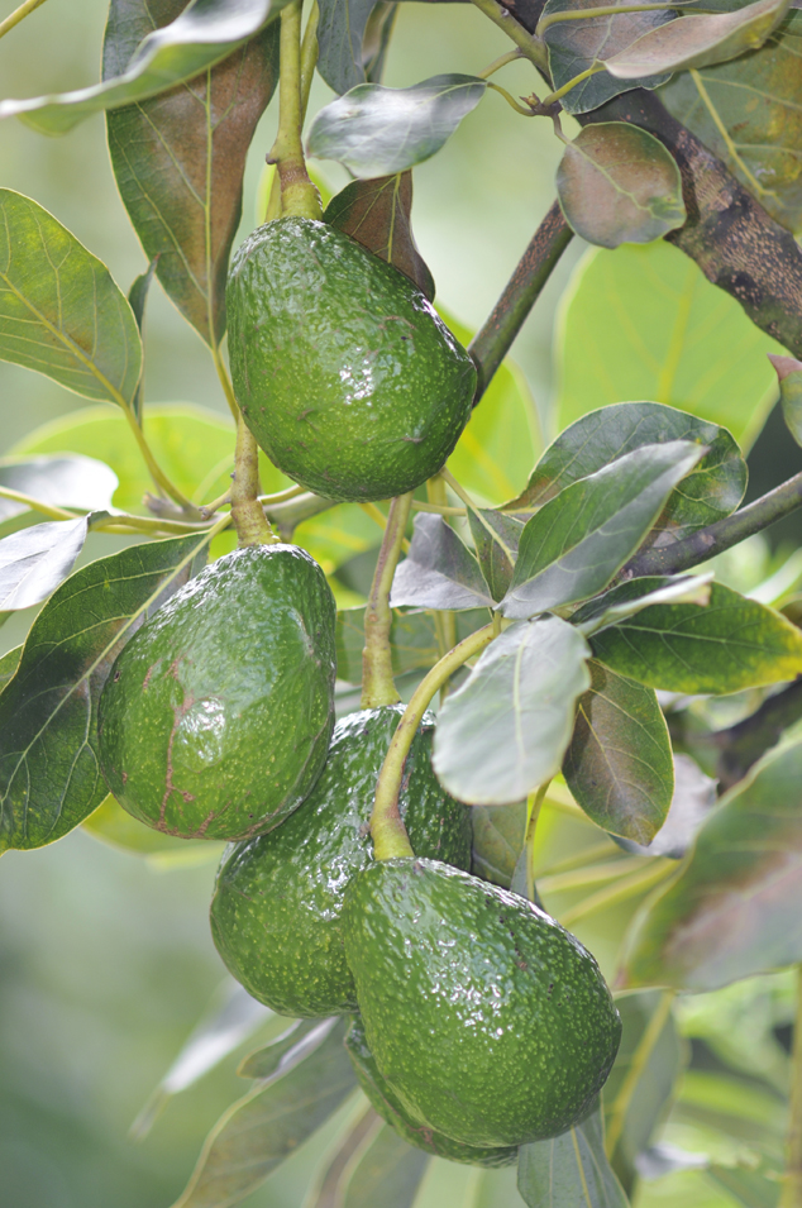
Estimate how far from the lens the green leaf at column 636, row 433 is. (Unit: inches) 19.1 inches
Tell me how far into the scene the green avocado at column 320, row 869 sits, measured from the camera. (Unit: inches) 18.5 inches
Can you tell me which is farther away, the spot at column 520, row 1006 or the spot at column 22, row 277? The spot at column 22, row 277
